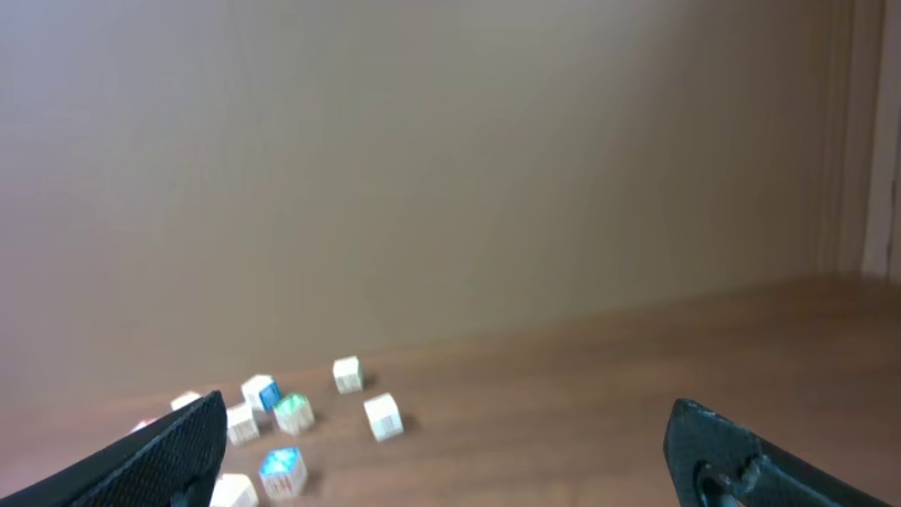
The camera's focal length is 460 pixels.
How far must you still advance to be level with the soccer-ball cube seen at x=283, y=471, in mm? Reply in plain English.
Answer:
The axial distance from the jaws to the soccer-ball cube seen at x=283, y=471 is 222 millimeters.
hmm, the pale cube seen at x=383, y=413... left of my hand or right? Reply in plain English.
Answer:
The side of the gripper that the pale cube seen at x=383, y=413 is on is the left.
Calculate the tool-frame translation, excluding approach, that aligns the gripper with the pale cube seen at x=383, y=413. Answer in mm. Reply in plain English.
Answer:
To line the gripper up with the pale cube seen at x=383, y=413 in its own frame, it should move 67 millimeters left and 278 millimeters down.
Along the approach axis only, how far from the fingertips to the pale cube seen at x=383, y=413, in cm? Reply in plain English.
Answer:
Only counting the approach direction, the pale cube seen at x=383, y=413 is forward of the fingertip plane by 29.0 centimeters.
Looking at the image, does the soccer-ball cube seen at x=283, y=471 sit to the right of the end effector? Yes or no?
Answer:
no
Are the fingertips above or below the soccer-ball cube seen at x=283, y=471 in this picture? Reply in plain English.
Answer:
The fingertips appear above the soccer-ball cube seen at x=283, y=471 in the picture.
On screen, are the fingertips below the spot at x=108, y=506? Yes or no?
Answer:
No.
